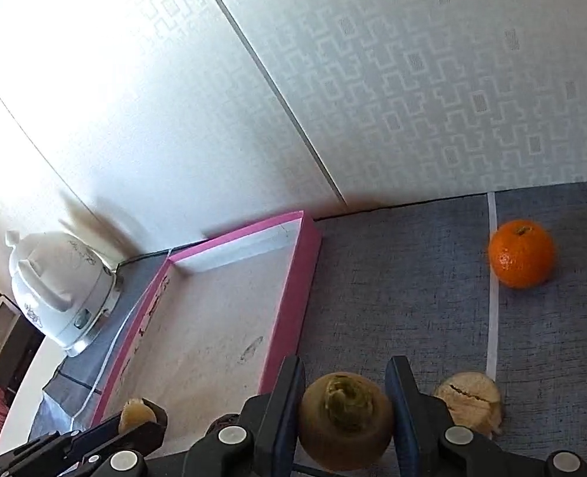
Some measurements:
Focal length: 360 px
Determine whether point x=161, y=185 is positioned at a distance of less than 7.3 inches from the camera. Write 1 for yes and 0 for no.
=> 0
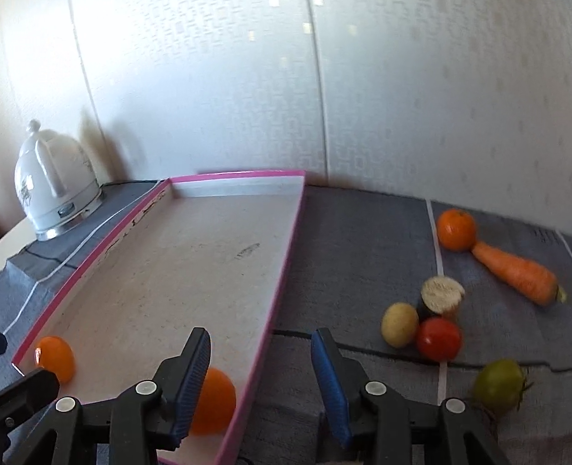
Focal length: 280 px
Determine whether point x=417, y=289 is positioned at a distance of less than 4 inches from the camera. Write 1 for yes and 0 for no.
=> 0
